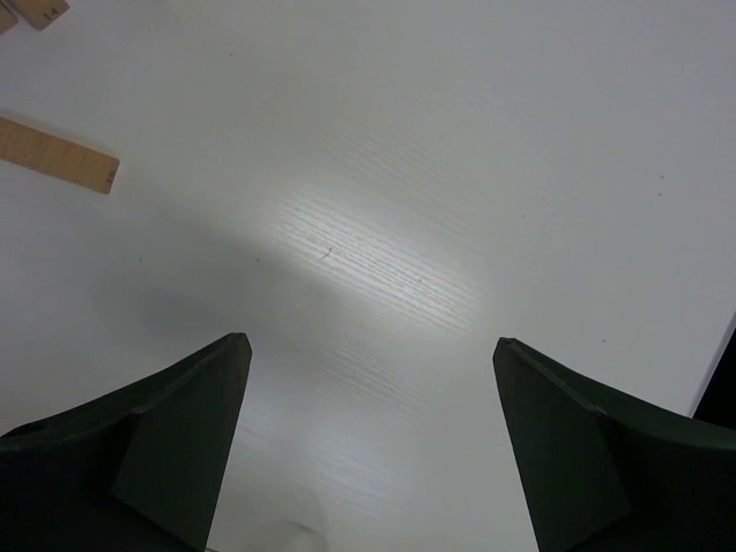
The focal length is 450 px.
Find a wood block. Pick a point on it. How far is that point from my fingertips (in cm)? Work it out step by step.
Where the fingertips would meet: at (367, 347), depth: about 14.9 cm
Wood block: at (27, 146), depth: about 28.3 cm
Ahead = object depth - fingertip depth = 28.3 - 14.9 = 13.4 cm
Right of the fingertips: about -21.8 cm
Down from the fingertips: about -10.7 cm
Total distance = sqrt(ahead^2 + right^2 + down^2) = sqrt(13.4^2 + (-21.8)^2 + (-10.7)^2) = 27.7 cm
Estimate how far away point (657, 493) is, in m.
0.063
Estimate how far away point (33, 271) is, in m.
0.300
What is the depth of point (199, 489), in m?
0.108
